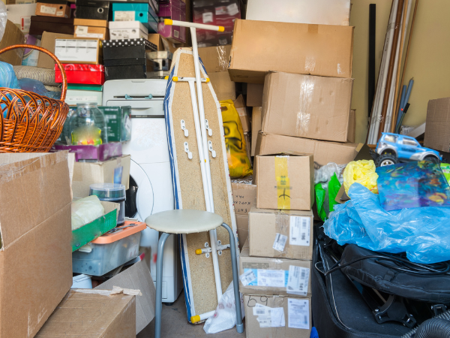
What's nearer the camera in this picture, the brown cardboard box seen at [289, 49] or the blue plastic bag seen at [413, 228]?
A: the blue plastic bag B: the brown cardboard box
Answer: A: the blue plastic bag
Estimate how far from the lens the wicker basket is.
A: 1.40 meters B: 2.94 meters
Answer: A: 1.40 meters
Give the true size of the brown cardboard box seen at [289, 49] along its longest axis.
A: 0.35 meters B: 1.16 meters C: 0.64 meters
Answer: C: 0.64 meters
